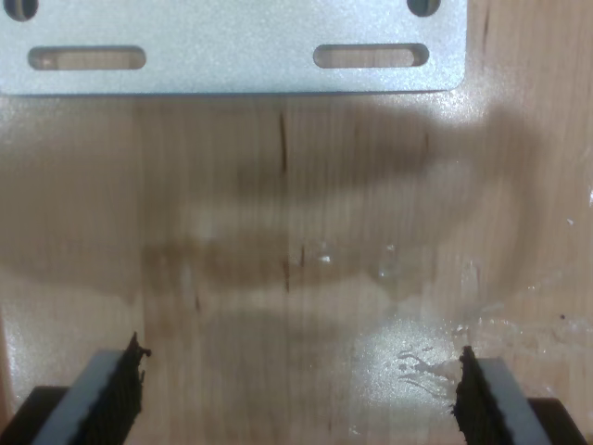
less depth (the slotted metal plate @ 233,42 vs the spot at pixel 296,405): The slotted metal plate @ 233,42.
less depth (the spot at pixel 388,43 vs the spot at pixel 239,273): The spot at pixel 388,43.
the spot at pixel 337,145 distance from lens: 0.16 m.
